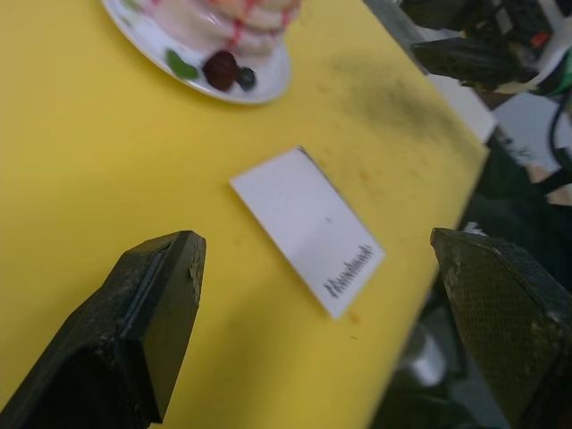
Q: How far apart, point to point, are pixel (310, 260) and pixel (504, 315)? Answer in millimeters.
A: 101
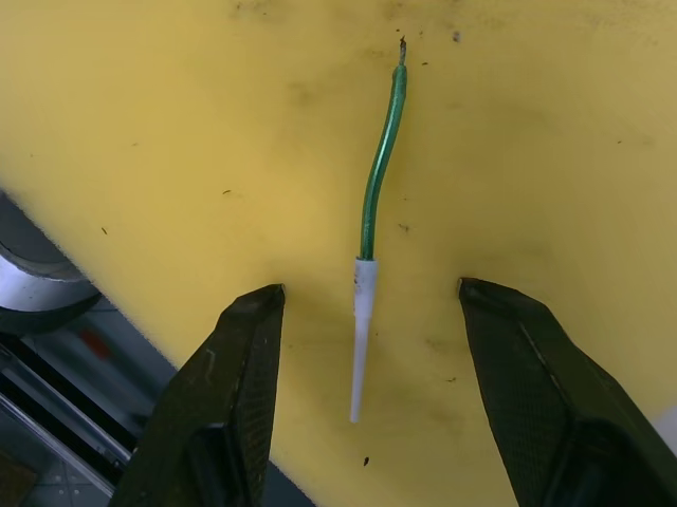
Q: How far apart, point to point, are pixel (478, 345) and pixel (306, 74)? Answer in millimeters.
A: 76
